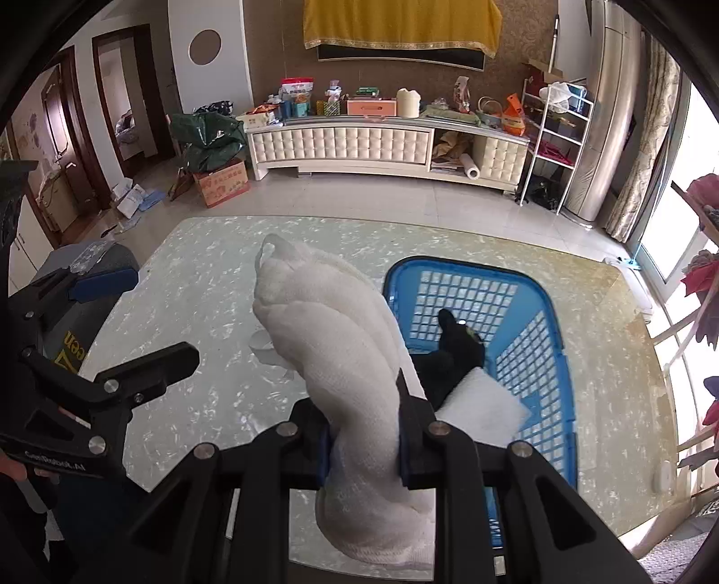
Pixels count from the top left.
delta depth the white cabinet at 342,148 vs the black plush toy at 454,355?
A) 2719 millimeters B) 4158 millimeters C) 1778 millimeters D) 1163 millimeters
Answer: D
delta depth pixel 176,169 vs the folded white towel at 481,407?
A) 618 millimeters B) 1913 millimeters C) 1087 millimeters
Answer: B
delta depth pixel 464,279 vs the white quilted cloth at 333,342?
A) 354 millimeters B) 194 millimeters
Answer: B
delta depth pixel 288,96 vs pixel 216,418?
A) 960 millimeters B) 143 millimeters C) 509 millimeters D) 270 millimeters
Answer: A
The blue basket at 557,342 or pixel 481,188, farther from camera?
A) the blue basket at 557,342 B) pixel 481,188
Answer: B
